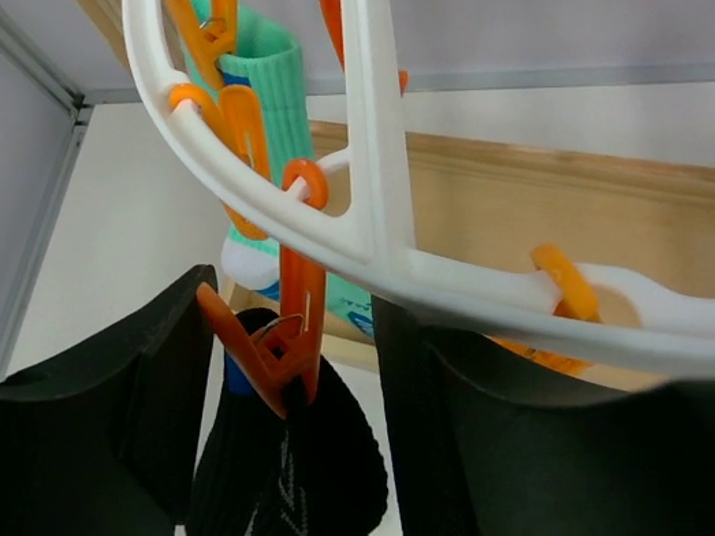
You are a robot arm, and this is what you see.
distance from fingertips to the orange pin at (300,282)? Answer in a sentence. The orange pin at (300,282) lies roughly 1.5 cm from the fingertips.
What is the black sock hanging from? an orange clothespin
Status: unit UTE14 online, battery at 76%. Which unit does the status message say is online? UTE14
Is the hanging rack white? yes, it is white
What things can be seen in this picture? white hanging rack, orange clothespins, socks, black gripper fingers
